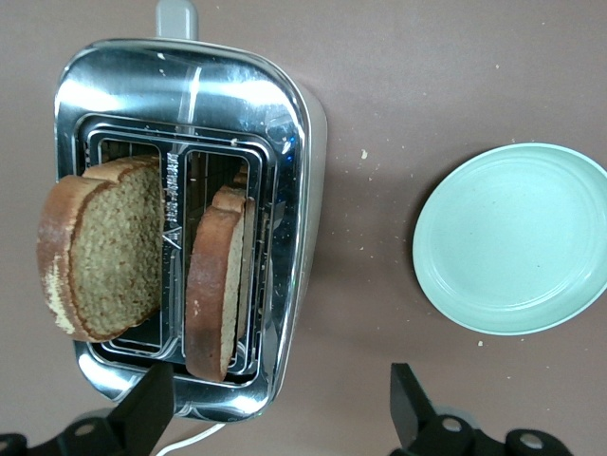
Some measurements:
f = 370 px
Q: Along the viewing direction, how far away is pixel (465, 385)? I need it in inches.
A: Around 17.3 in
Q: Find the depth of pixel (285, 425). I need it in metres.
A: Around 0.484 m
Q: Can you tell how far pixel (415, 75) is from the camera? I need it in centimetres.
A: Around 34.7 cm
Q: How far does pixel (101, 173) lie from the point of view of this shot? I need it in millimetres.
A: Around 199 mm
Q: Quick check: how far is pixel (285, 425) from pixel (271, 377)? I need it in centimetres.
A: Around 28.2 cm
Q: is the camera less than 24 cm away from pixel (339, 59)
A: No
